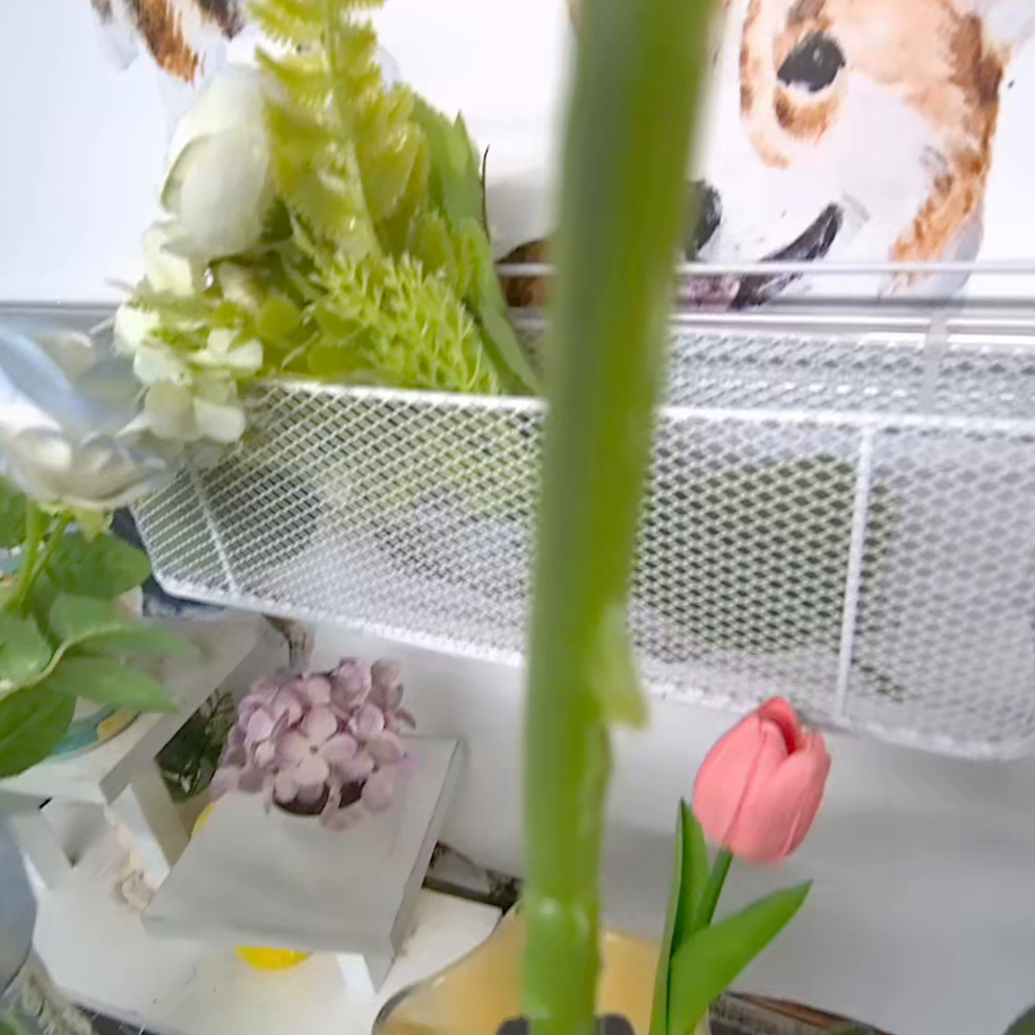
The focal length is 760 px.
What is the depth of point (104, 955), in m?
0.587
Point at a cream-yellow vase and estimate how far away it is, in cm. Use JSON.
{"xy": [434, 1031], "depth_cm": 30.4}
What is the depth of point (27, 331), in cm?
23.3
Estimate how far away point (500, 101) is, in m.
0.342
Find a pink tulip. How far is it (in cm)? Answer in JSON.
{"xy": [767, 767], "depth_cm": 22.7}
